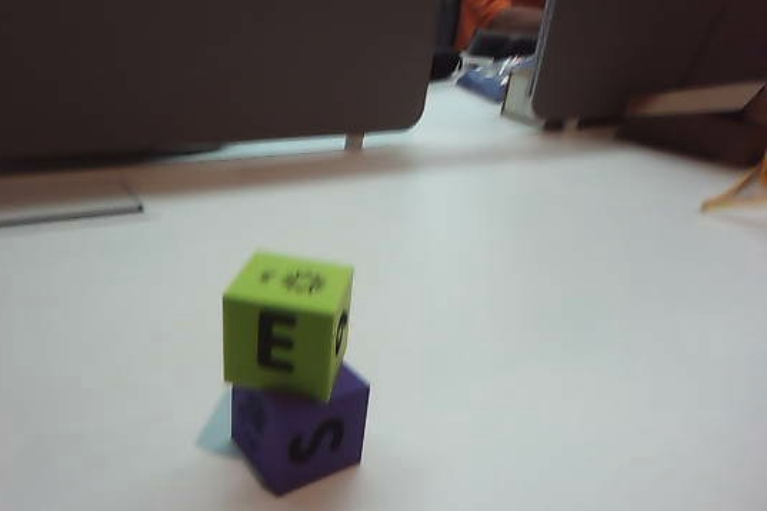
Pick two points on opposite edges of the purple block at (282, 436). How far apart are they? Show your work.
True span ≈ 7.1 cm
Endpoints: (236, 446), (366, 419)
Span in the image = √((366 - 236)² + (446 - 419)²) = 133 px
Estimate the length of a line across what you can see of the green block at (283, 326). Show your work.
True span ≈ 6.5 cm
Endpoints: (273, 390), (295, 257)
Span in the image = √((295 - 273)² + (390 - 257)²) = 135 px
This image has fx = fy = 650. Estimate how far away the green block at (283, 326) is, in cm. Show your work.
Depth = focal length × true span / span in the image = 650 × 6.5 / 135 = 31.3 cm
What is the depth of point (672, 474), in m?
0.350
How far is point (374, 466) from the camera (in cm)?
33.8
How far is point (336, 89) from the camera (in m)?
0.804
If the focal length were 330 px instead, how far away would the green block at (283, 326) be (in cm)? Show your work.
Depth = focal length × true span / span in the image = 330 × 6.5 / 135 = 15.9 cm
